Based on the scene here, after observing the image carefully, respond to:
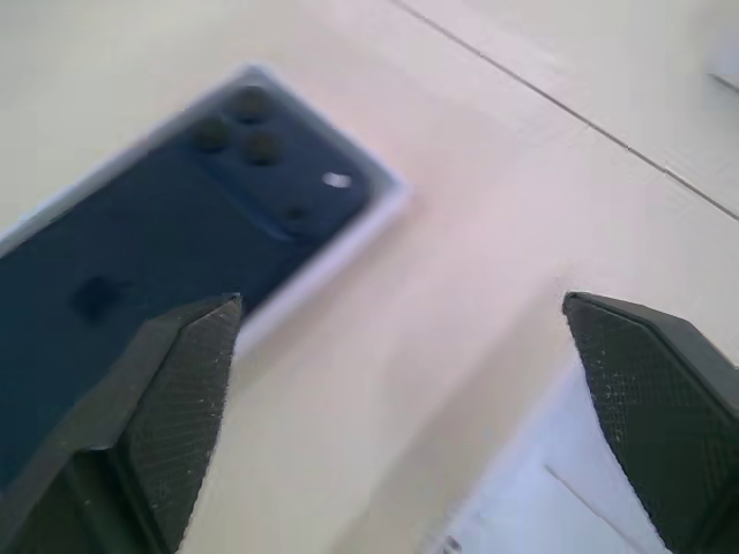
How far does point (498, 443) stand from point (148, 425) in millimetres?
131

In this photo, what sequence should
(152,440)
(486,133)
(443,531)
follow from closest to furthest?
(152,440) → (443,531) → (486,133)

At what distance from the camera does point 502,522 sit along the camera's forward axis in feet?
0.494

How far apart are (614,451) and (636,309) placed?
2.6 centimetres

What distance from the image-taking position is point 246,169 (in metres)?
0.181

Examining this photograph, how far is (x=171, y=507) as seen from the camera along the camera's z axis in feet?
0.213

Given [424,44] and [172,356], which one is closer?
[172,356]

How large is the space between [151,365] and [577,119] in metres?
0.224

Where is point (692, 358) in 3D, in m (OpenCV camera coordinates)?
(0.049, 0.012, 0.067)

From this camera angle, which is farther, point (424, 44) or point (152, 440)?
point (424, 44)

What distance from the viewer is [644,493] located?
0.242ft

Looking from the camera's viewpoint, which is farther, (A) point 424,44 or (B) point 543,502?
(A) point 424,44

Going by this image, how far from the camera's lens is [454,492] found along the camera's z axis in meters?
0.155

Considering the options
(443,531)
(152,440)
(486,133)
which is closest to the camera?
(152,440)

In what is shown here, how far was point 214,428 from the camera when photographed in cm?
8.1

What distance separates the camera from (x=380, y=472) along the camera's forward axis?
158 mm

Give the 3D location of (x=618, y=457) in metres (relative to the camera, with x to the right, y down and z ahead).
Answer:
(0.046, 0.033, 0.081)

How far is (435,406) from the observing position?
0.166 metres

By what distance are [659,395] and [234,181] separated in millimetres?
155

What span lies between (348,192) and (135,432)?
14.4 centimetres

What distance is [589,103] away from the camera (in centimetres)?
22.4

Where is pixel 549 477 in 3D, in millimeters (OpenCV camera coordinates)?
(63, 68, 154)

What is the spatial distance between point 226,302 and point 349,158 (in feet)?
0.392
